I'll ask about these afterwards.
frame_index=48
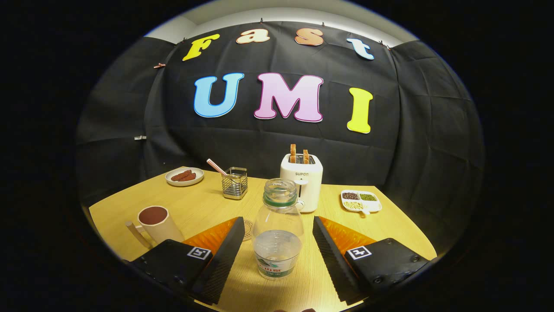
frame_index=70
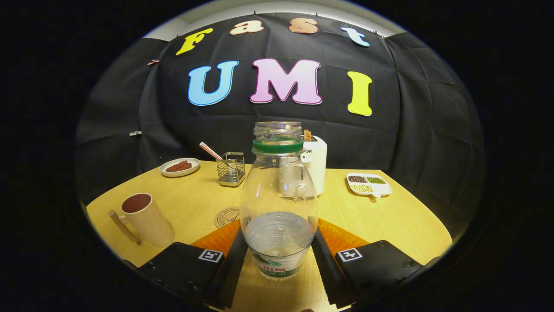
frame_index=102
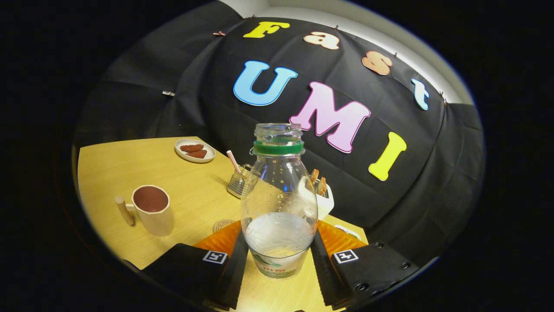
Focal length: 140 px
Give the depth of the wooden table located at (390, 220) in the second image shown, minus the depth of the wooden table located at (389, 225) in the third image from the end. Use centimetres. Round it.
-6cm.

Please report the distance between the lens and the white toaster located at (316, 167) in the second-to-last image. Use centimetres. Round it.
33cm.

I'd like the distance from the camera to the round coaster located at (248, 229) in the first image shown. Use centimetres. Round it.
29cm.

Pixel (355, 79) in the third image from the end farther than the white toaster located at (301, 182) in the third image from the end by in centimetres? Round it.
25cm.

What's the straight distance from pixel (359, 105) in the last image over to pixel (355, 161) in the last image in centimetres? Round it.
33cm.

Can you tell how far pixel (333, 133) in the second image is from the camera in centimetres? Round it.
63cm.

